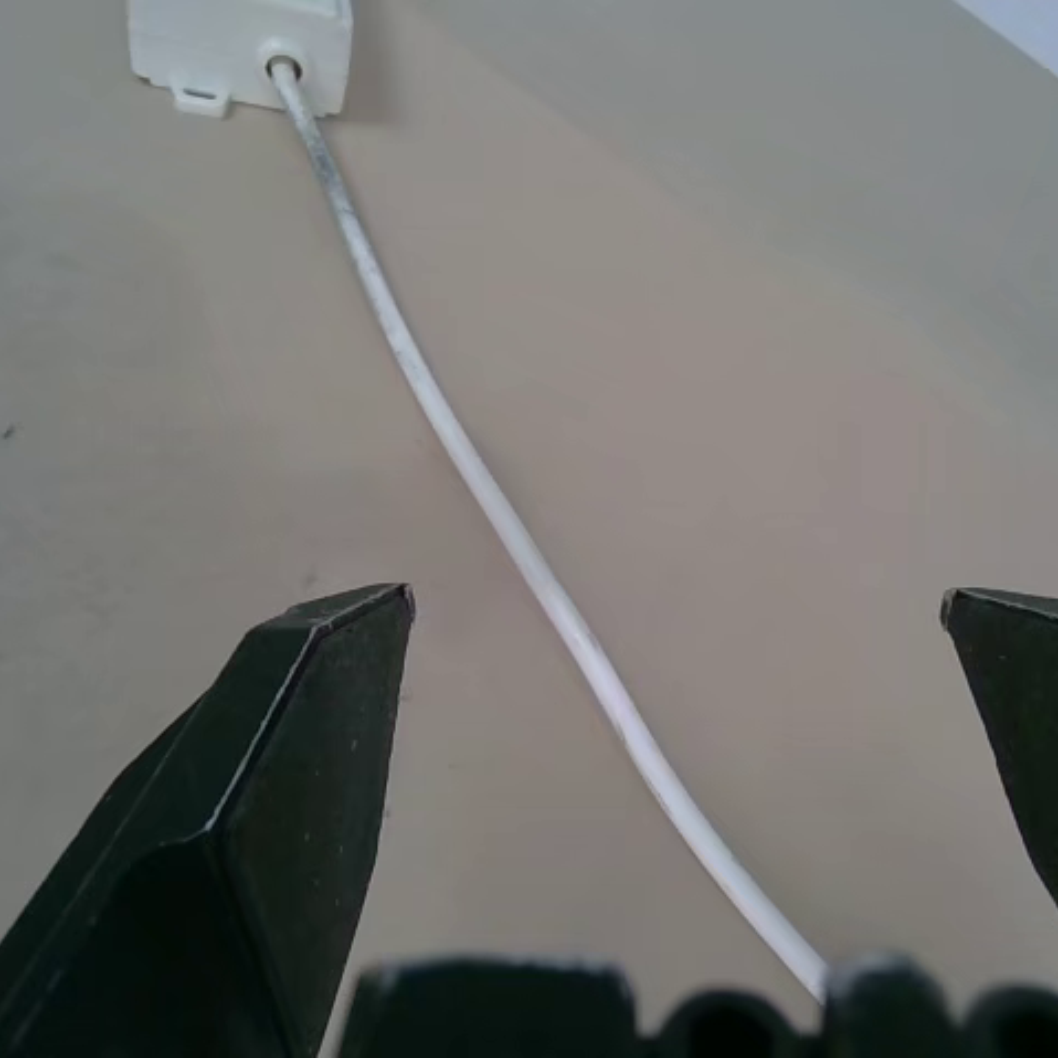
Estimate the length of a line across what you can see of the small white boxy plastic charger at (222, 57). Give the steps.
Real size ≈ 5.8 cm
Edge pixels: (131, 57), (350, 57)
Size in pixels = 350 - 131 = 219 px
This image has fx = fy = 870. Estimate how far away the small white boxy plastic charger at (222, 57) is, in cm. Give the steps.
Distance from the camera = focal length · real size / size in pixels = 870 · 5.8 / 219 = 23.0 cm
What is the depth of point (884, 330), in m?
0.34
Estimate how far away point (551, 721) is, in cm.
18.9
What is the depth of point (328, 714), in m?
0.07
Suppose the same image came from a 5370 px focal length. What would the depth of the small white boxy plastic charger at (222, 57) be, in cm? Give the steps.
Distance from the camera = focal length · real size / size in pixels = 5370 · 5.8 / 219 = 142.2 cm
